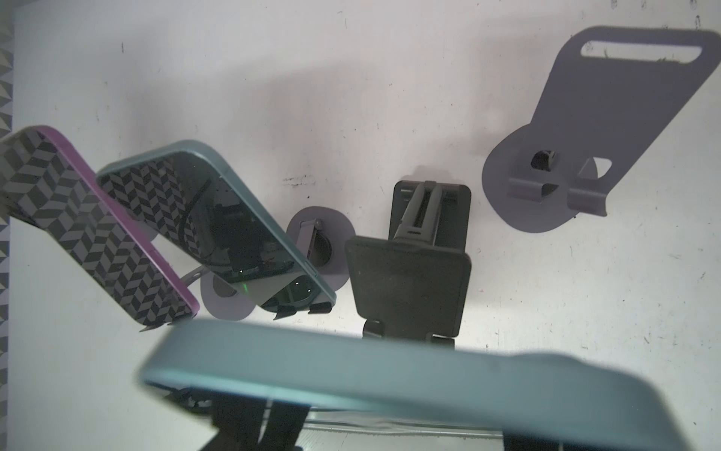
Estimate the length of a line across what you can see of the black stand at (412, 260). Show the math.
Physical size ≈ 6.4 cm
Edge pixels: (346, 254), (470, 266)
Size in pixels = sqrt((470 - 346)^2 + (266 - 254)^2) = 125 px
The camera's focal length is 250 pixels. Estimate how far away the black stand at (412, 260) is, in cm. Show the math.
Depth = focal length * physical size / size in pixels = 250 * 6.4 / 125 = 12.8 cm
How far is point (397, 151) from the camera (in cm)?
24.2
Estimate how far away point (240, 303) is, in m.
0.280
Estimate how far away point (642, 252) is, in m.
0.193
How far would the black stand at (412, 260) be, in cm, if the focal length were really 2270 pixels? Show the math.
Depth = focal length * physical size / size in pixels = 2270 * 6.4 / 125 = 116.2 cm
